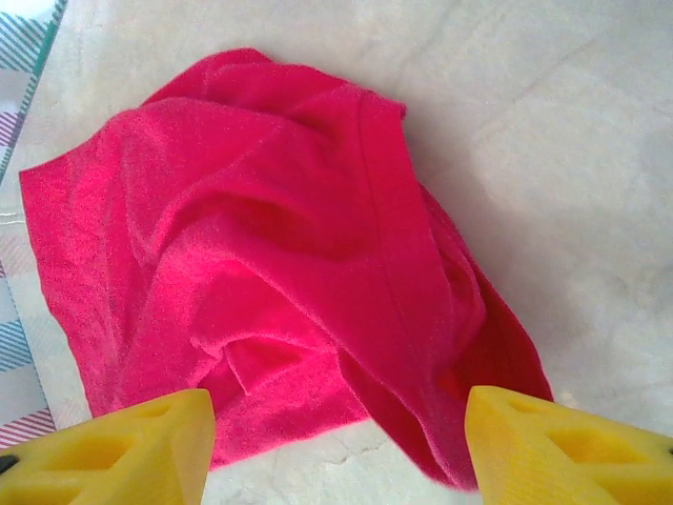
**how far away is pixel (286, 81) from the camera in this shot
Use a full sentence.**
Pixel (286, 81) is at a depth of 218 mm.

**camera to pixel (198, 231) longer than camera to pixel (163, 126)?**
no

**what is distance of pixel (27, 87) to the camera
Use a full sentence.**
Seen from the camera, pixel (27, 87) lies at a depth of 528 mm.

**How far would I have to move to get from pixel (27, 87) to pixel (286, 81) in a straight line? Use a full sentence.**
The distance of pixel (27, 87) from pixel (286, 81) is about 496 mm.

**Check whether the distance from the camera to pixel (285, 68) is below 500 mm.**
yes

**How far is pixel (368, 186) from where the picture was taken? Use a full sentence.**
The distance from the camera to pixel (368, 186) is 178 mm.

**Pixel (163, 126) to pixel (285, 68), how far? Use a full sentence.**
Pixel (163, 126) and pixel (285, 68) sit about 86 mm from each other.

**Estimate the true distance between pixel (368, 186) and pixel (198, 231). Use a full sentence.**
The vector from pixel (368, 186) to pixel (198, 231) has a length of 89 mm.

